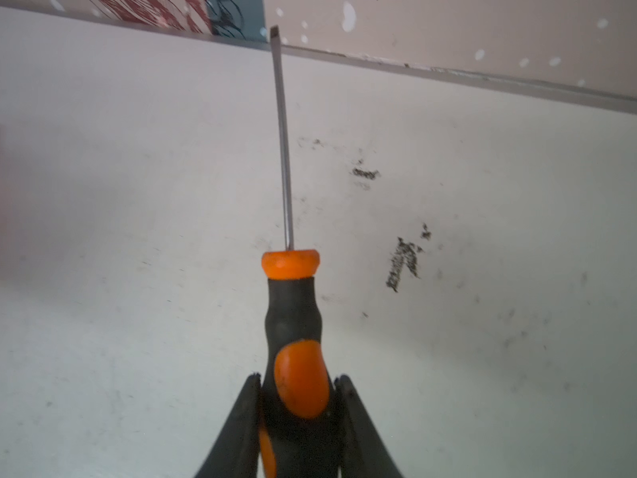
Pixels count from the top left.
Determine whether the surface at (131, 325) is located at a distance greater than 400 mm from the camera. No
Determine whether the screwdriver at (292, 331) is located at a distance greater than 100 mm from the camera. No
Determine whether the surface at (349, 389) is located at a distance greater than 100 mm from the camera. No
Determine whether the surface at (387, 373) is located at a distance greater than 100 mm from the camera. Yes
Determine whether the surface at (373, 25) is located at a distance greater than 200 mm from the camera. Yes
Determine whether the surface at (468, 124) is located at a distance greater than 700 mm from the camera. No
